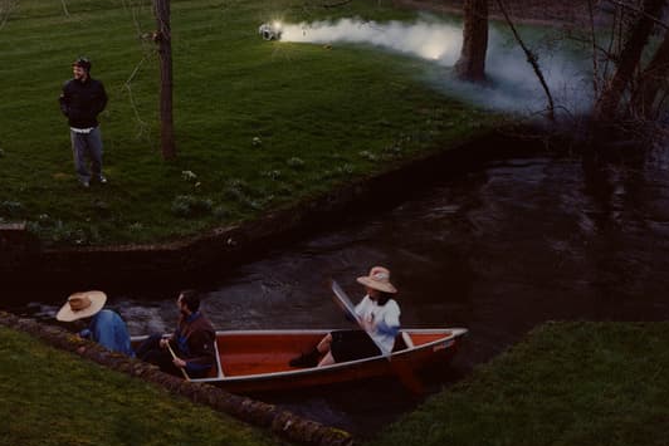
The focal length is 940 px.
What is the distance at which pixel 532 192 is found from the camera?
19140 mm

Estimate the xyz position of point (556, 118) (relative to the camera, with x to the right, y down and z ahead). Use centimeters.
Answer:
(551, -260, 2334)

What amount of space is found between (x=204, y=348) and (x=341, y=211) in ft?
23.4

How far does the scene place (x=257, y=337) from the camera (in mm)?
11819

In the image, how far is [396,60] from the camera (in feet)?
86.6

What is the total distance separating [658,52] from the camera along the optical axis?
2037 centimetres

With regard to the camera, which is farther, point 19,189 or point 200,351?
point 19,189

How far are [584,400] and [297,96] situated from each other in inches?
507

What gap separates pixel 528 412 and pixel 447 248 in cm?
601

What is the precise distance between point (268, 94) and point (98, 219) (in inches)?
314

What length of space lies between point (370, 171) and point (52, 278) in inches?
274

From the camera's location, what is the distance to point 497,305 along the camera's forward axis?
46.3 ft

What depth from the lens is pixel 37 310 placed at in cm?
1316

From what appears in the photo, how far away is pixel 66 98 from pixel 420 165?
781 centimetres

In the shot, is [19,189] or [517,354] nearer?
[517,354]

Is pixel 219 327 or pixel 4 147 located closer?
pixel 219 327

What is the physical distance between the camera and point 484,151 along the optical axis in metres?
21.5

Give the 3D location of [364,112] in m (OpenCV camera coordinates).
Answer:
(0.68, -2.57, 21.67)

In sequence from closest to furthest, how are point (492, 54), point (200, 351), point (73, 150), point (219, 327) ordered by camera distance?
1. point (200, 351)
2. point (219, 327)
3. point (73, 150)
4. point (492, 54)

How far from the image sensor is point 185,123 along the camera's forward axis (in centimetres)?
1913

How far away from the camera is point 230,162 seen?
17.5m

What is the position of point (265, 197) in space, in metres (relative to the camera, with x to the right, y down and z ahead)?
(-1.21, -0.45, 16.52)

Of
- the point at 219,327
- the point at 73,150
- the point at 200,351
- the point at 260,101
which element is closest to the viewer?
the point at 200,351
